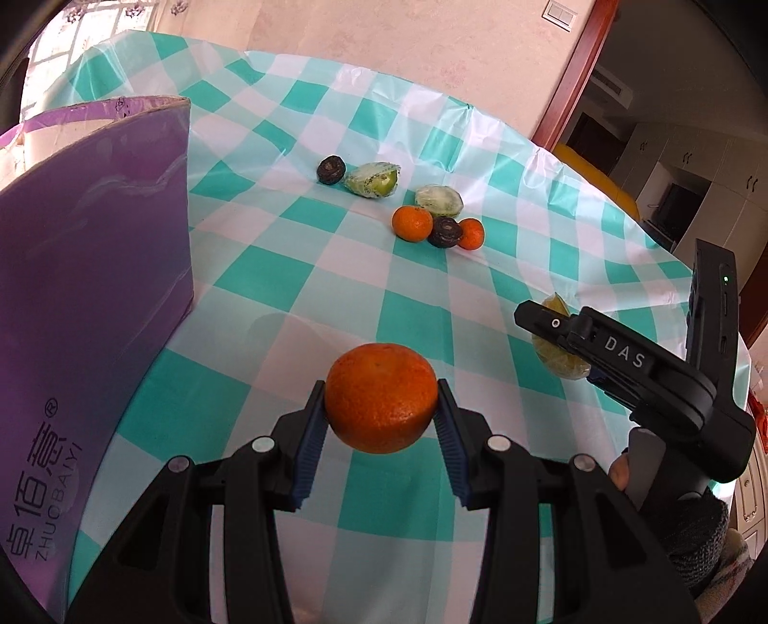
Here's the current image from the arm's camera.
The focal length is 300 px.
<question>On a mirror-reversed display of this view, which side of the dark round fruit at x=331, y=170 would the orange-yellow fruit at x=473, y=234 show up on, left or right?</question>
<answer>Left.</answer>
<question>The arm nudges the orange-yellow fruit at x=473, y=234 directly toward the dark round fruit at x=331, y=170. In which image direction does the orange-yellow fruit at x=473, y=234 move, right or left?</question>
<answer>Left.</answer>
<question>If the camera's near clipping plane were pushed steadily outward, which of the orange-yellow fruit at x=473, y=234 or the orange at x=379, y=389 would get clipped first?</question>
<answer>The orange.</answer>
